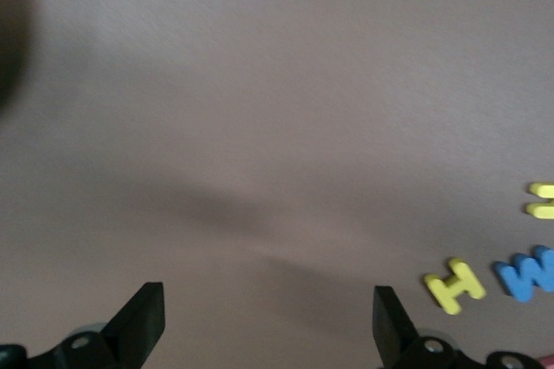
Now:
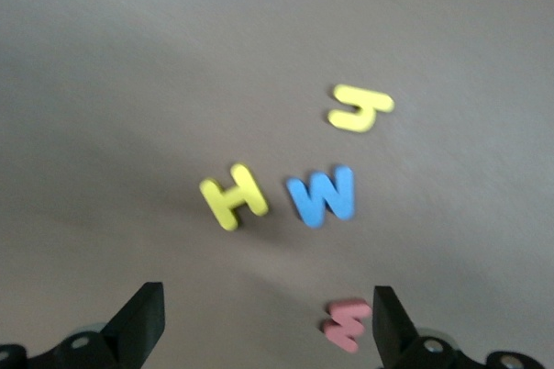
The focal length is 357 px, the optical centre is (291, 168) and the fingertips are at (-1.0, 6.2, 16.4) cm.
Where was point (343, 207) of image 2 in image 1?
[549, 283]
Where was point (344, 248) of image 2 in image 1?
[550, 314]
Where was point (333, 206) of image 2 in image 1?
[540, 282]
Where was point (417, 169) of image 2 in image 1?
out of view
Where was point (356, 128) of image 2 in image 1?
out of view
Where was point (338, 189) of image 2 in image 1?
[545, 269]
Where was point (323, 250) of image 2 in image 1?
[531, 318]
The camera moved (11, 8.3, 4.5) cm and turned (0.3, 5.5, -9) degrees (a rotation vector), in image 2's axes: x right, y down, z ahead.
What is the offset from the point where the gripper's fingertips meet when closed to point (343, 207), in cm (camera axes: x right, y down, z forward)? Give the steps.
In image 1: (549, 283)
Lens distortion: small
Corrected for the turn = (549, 283) rotated by (-0.3, -5.5, 9) degrees = (481, 312)
Disparity in x = 481 - 343 = 138 px
Pixels from centre = 481 - 291 = 190 px
Depth = (focal length · move right - pixels from centre · move ahead) / disparity = (357 · 11 - 190 · 4.5) / 138 = (3927 - 855) / 138 = 3072 / 138 = 22.3 cm
Right of the camera = (x - centre x) · depth / focal length = (343 - 291) · 22.3 / 357 = 3.2 cm
Down from the camera = (y - centre y) · depth / focal length = (207 - 168) · 22.3 / 357 = 2.4 cm
From the fingertips = (right, down, depth) - fingertips = (3.2, 2.4, 22.3) - (-1.0, 6.2, 16.4) = (4.2, -3.8, 5.9) cm
Between the fingers? no
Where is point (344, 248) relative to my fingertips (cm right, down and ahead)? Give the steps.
In image 1: (550, 314)
Lens distortion: small
Corrected for the turn = (550, 314) rotated by (-0.3, -5.5, 9) degrees = (478, 342)
Disparity in x = 478 - 344 = 134 px
Pixels from centre = 478 - 291 = 187 px
Depth = (focal length · move right - pixels from centre · move ahead) / disparity = (357 · 11 - 187 · 4.5) / 134 = (3927 - 841.5) / 134 = 3085.5 / 134 = 23.0 cm
Right of the camera = (x - centre x) · depth / focal length = (344 - 291) · 23.0 / 357 = 3.4 cm
Down from the camera = (y - centre y) · depth / focal length = (248 - 168) · 23.0 / 357 = 5.2 cm
From the fingertips = (right, down, depth) - fingertips = (3.4, 5.2, 23.0) - (-1.0, 6.2, 16.4) = (4.4, -1.0, 6.6) cm
Between the fingers? no
